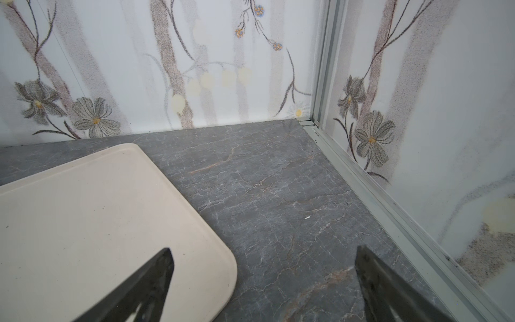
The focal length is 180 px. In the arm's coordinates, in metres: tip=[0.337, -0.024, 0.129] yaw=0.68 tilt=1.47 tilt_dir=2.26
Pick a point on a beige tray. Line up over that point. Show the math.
Beige tray: at (83, 209)
Spot straight below the gripper: below the image
Offset right in the image ~ -0.274 m
Offset up in the image ~ 0.135 m
Image right, in the arm's axes = (cos(yaw), sin(yaw)) = (cos(0.68), sin(0.68)) = (0.778, 0.629)
Image up, in the arm's axes = (-sin(yaw), cos(yaw)) = (-0.629, 0.778)
Move = offset right * image right + offset up * image up = -0.274 * (0.778, 0.629) + 0.135 * (-0.629, 0.778) = (-0.298, -0.067) m
Goal = tip + move = (0.337, -0.024) + (-0.298, -0.067) = (0.039, -0.091) m
Distance to move = sqrt((-0.298)**2 + (-0.067)**2) = 0.305 m
Lined up already (within 0.02 m)? 0.305 >= 0.02, so no
